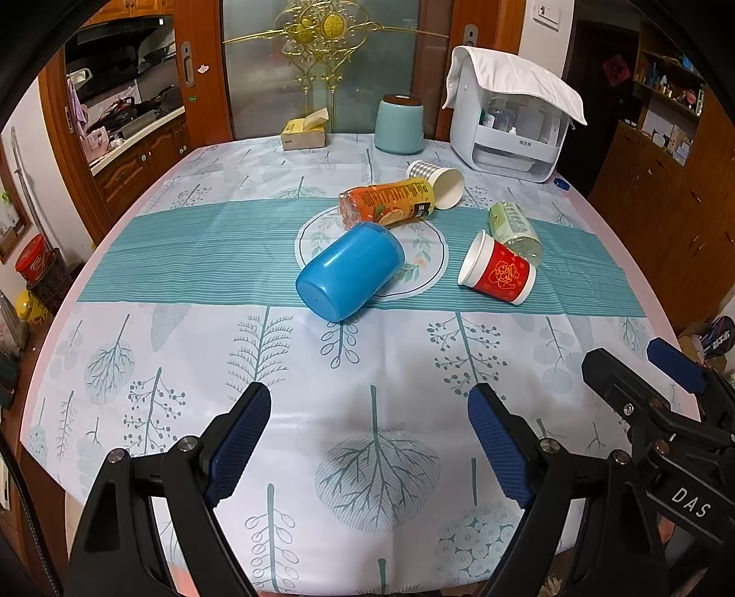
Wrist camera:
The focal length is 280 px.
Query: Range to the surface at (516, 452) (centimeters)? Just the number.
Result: 6.8
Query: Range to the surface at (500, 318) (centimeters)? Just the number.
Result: 29.8
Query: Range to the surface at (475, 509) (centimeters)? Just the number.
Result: 17.7
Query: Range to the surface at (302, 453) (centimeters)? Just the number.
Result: 20.5
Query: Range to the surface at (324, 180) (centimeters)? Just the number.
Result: 46.8
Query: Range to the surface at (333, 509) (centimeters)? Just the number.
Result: 17.7
